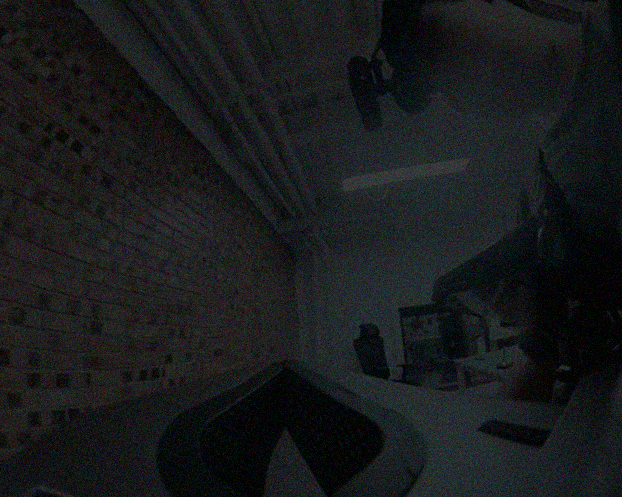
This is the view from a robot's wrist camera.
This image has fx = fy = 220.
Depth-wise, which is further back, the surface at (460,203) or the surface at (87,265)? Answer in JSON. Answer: {"answer": "surface at (460,203)"}
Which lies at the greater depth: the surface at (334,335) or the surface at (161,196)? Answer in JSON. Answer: {"answer": "surface at (334,335)"}
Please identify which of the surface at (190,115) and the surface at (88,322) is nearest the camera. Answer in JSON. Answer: {"answer": "surface at (88,322)"}
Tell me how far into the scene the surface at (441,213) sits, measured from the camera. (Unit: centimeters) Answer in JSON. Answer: {"answer_cm": 282}
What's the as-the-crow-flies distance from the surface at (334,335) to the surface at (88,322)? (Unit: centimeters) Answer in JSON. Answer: {"answer_cm": 270}
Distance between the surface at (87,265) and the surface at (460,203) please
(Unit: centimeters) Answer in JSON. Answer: {"answer_cm": 367}
